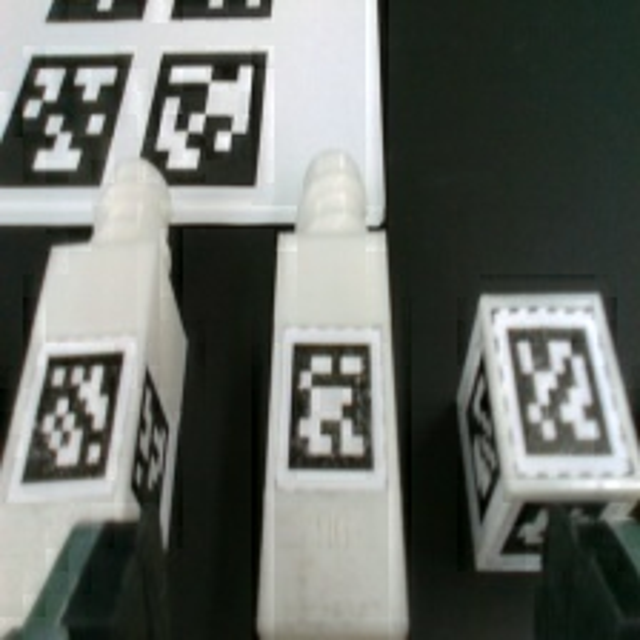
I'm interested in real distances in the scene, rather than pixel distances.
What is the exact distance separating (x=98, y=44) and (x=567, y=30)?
0.693 feet

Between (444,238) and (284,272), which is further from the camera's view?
(444,238)

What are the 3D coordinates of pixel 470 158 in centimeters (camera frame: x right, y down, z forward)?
(5.7, -3.4, 17.7)

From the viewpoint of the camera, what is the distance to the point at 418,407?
0.458ft

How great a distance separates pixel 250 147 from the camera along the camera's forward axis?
0.181m

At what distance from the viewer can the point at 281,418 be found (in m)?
0.105

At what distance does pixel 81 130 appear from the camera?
0.187 metres

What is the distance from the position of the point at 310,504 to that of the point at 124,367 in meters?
0.052

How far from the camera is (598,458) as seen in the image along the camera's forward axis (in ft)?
0.331

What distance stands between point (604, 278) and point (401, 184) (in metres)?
0.072

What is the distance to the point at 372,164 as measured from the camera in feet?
0.577

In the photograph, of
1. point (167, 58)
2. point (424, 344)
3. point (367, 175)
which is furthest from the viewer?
point (167, 58)

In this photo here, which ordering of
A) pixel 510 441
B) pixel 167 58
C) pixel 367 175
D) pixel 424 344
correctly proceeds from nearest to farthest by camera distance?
1. pixel 510 441
2. pixel 424 344
3. pixel 367 175
4. pixel 167 58

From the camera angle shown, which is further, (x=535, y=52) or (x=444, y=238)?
(x=535, y=52)

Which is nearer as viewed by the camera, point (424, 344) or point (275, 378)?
point (275, 378)

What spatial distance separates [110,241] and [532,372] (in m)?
0.114

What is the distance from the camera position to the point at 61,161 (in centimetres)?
18.2

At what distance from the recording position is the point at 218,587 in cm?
12.2

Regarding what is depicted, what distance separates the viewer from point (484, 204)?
168 mm

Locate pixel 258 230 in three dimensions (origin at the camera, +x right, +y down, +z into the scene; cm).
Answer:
(-2.4, -1.8, 16.7)

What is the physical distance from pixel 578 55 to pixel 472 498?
0.442 feet

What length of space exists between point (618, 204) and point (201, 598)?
6.38 inches

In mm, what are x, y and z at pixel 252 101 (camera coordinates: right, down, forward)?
(-30, -51, 191)
